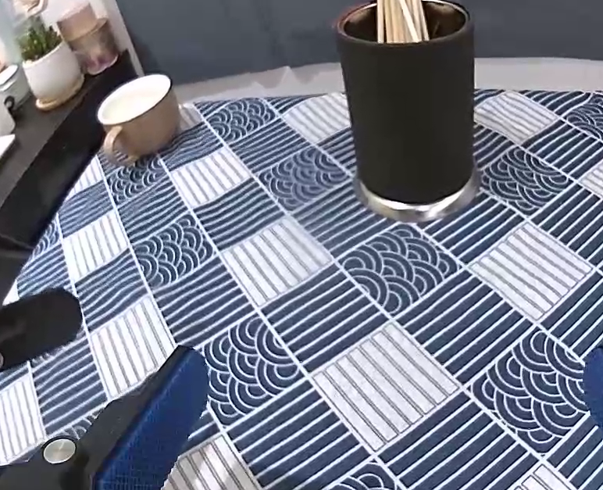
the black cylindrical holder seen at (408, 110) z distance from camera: 33.7 cm
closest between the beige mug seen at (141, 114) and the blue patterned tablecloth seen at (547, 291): the blue patterned tablecloth
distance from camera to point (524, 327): 31.8 cm
